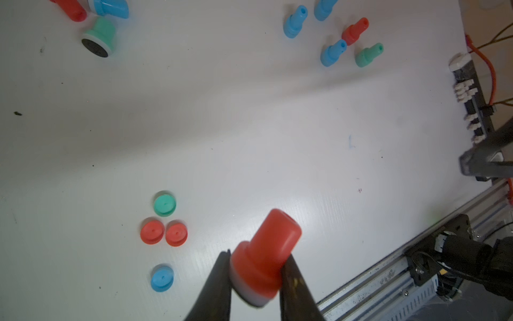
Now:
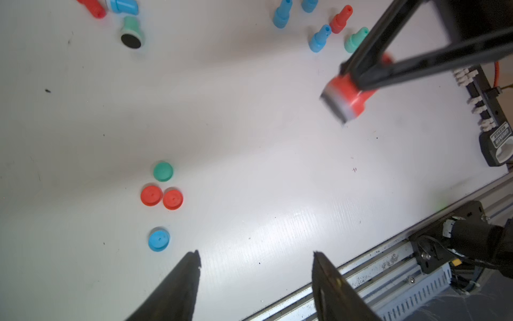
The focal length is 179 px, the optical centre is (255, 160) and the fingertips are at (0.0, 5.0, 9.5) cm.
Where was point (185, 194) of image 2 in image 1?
[189, 226]
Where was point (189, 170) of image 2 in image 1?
[192, 201]
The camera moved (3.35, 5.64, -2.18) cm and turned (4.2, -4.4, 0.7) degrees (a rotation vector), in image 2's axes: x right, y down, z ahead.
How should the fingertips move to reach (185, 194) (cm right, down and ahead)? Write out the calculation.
Same point in image 1: (189, 226)
Lens distortion: small
Without the rotation = (189, 226) rotated by (-4.2, 4.4, -0.7) degrees = (203, 240)
Parallax in y = 240 - 194 = 46 px
Pixels from centre = 240 - 160 = 80 px
Depth = (focal length × move down - pixels from centre × move ahead) / parallax = (179 × 5.64 - 80 × (-2.18)) / 46 = (1009.56 - (-174.4)) / 46 = 1183.96 / 46 = 25.7 cm
Right of the camera ≈ -10.0 cm
Down from the camera ≈ 4.6 cm
Offset = (right, down, depth) - fingertips = (-10.0, 4.6, 25.7) - (0.0, 5.0, 9.5) = (-10.0, -0.4, 16.2) cm
Would closing now pinch that exact spot? no
